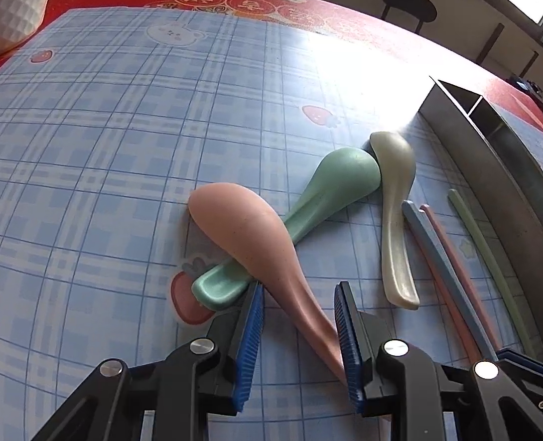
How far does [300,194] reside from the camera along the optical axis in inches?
6.82

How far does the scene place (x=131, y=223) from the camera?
13.9cm

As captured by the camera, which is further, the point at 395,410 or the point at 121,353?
the point at 121,353

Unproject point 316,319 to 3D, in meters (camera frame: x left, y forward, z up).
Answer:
(-0.018, 0.120, -0.041)

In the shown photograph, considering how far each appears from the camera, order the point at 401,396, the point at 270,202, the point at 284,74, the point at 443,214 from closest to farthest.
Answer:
the point at 401,396 < the point at 270,202 < the point at 443,214 < the point at 284,74

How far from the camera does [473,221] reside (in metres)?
0.189

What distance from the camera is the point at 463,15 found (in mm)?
962

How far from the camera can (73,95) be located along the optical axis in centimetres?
17.8

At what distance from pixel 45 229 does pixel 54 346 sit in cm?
5.9

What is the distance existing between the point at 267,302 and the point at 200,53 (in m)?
0.221

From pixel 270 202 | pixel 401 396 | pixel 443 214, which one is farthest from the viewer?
pixel 443 214

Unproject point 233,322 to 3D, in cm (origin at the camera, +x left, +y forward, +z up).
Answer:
(1.3, 9.8, -3.4)

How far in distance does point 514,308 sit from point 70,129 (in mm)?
318

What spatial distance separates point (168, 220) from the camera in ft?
0.475

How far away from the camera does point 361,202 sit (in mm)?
181

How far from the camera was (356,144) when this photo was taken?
0.213 meters

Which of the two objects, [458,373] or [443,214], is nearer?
[458,373]

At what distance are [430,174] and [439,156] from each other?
0.118 feet

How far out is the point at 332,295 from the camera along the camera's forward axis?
0.466 ft

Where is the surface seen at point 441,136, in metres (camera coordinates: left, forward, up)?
(-0.159, 0.250, 0.079)

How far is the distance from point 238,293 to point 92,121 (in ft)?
0.483

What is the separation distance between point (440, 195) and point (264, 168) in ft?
0.439
